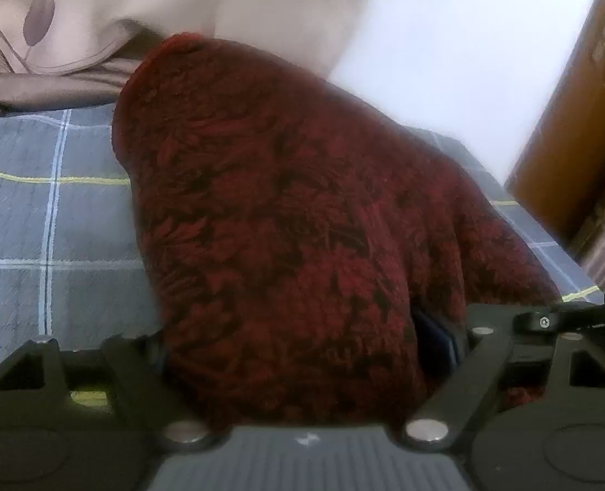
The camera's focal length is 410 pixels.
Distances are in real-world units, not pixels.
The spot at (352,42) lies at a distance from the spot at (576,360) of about 58.5 cm.
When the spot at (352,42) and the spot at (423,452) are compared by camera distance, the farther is the spot at (352,42).
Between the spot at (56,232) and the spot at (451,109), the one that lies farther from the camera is the spot at (451,109).
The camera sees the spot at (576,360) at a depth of 7.5 cm.
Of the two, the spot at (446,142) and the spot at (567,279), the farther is the spot at (446,142).
